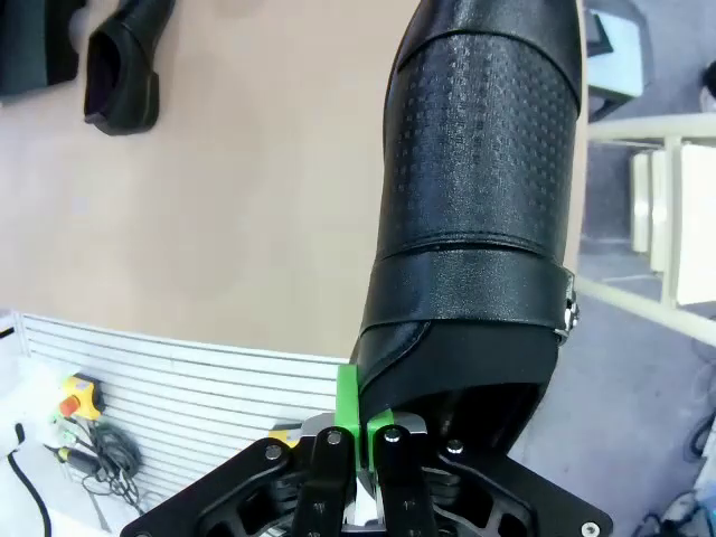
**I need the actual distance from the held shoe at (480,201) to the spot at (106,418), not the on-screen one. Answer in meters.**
0.95 m

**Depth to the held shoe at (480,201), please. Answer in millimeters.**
120 mm

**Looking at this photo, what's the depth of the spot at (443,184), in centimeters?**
13 cm

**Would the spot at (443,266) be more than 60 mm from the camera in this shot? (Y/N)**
Y

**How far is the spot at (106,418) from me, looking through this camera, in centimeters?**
76 cm

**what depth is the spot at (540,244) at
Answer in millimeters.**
120 mm

